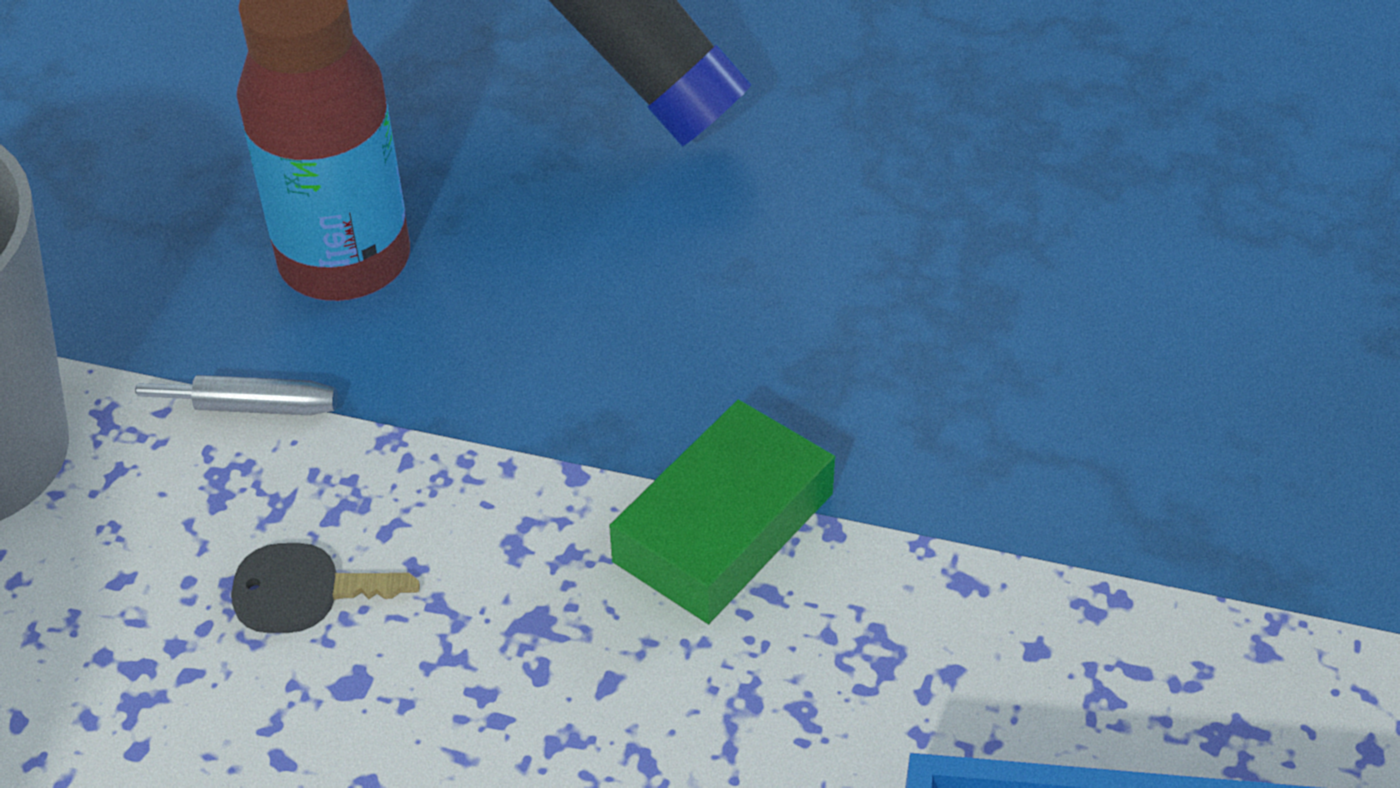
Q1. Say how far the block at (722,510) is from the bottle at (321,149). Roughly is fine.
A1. Best guess: 16 centimetres.

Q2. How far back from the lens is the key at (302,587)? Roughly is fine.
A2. Around 55 centimetres.

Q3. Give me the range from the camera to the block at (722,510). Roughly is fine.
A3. Looks like 54 centimetres.

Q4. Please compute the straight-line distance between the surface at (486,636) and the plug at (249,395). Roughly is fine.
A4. I'd say 11 centimetres.

